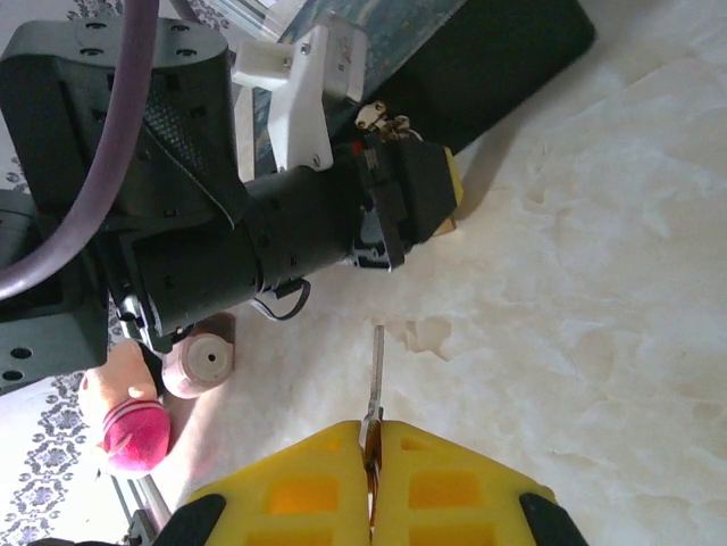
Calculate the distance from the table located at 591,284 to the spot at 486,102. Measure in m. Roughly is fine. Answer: Approximately 0.14 m.
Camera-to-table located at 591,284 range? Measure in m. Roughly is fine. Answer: The camera is 0.23 m from the table located at 591,284.
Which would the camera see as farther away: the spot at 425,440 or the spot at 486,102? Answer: Looks like the spot at 486,102.
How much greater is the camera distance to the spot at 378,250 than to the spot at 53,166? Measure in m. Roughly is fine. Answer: The spot at 378,250 sits 0.08 m further back.
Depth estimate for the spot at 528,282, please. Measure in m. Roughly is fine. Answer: Roughly 0.25 m.
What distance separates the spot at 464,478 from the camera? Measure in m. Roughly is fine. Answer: The spot at 464,478 sits about 0.07 m away.
